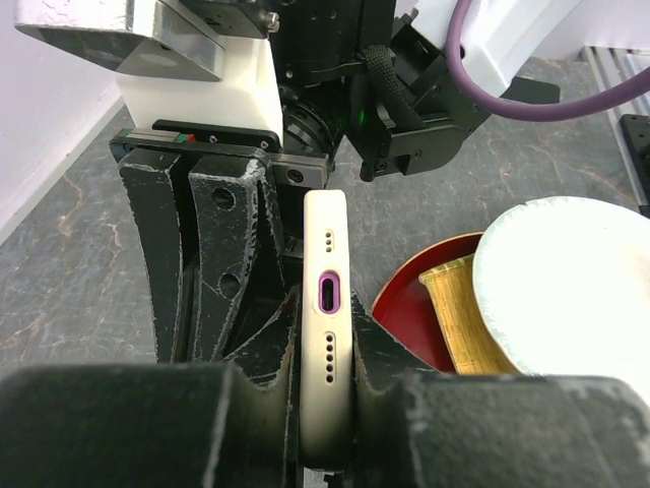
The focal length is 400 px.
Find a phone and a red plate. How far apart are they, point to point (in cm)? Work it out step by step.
Phone: at (326, 343), depth ≈ 9.0 cm
Red plate: at (402, 309), depth ≈ 37.8 cm
Gap across the image ≈ 7.9 cm
Depth gap = 37.8 - 9.0 = 28.8 cm
Total distance = √(gap across the image² + depth gap²) = √(7.9² + 28.8²) = 29.9 cm
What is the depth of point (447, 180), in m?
0.492
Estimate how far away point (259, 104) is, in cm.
13.3
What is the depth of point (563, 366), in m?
0.304
